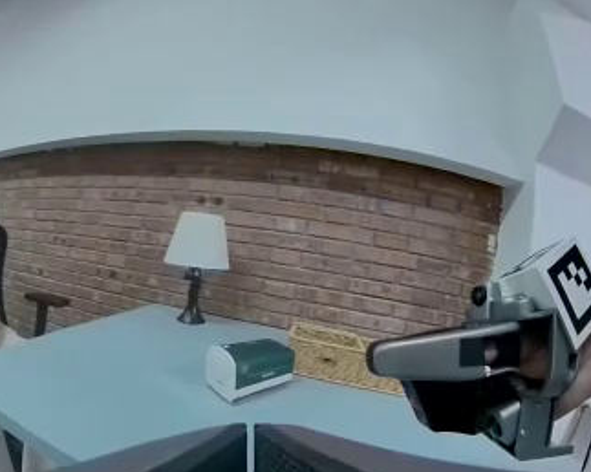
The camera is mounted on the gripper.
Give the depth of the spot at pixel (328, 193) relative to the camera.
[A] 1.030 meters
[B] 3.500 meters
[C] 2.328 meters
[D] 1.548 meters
A
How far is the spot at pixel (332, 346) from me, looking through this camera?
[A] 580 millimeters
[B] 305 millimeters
A
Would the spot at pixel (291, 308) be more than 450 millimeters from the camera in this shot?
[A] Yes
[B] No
A
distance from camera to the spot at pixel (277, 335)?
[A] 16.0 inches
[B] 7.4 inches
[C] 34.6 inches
C
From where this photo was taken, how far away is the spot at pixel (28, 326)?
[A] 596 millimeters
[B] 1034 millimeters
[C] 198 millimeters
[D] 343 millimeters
B
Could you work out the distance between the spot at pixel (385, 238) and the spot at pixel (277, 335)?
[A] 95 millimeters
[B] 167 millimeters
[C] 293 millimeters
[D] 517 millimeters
D
